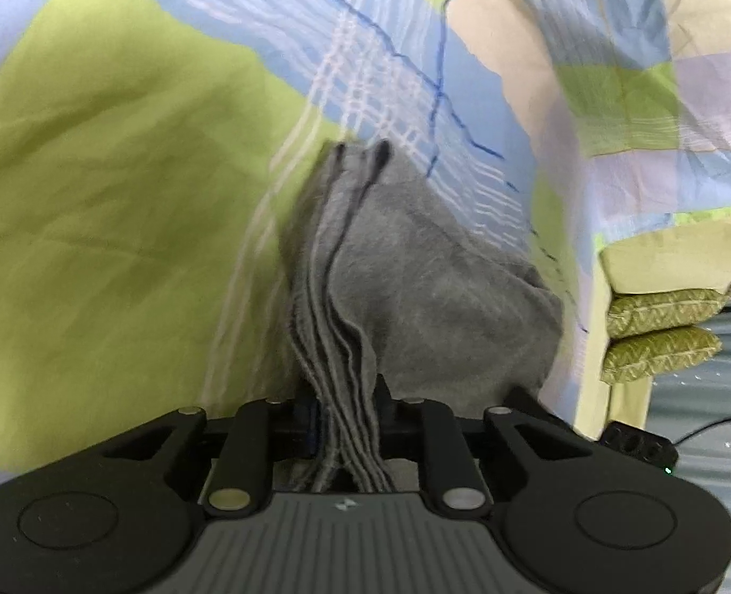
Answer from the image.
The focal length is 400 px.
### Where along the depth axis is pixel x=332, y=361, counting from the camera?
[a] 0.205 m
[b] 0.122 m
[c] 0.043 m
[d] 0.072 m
b

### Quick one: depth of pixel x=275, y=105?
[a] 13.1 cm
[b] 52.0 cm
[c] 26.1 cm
a

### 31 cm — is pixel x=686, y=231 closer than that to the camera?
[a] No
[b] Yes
a

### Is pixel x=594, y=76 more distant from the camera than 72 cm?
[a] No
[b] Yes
a

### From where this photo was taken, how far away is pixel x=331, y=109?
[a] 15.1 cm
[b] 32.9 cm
a

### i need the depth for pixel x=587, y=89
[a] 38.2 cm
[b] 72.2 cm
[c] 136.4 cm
a

